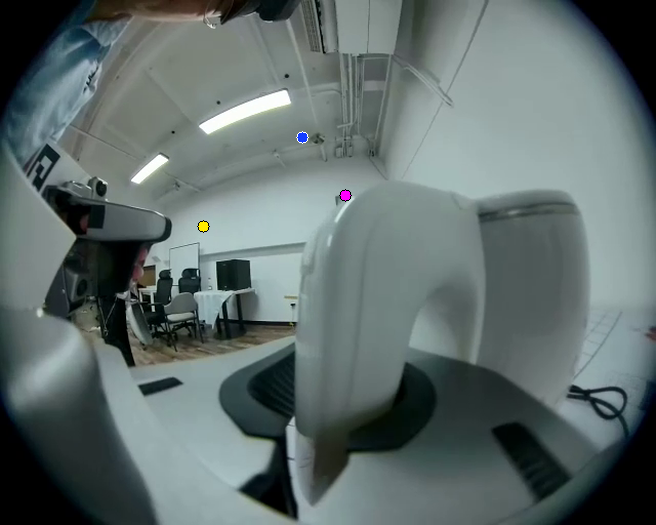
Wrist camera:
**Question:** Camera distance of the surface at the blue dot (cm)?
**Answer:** Around 215 cm.

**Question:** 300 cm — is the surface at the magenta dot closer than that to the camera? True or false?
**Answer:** True.

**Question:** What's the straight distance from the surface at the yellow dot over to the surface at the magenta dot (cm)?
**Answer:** Around 298 cm.

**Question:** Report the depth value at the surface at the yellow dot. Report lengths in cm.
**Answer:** Around 272 cm.

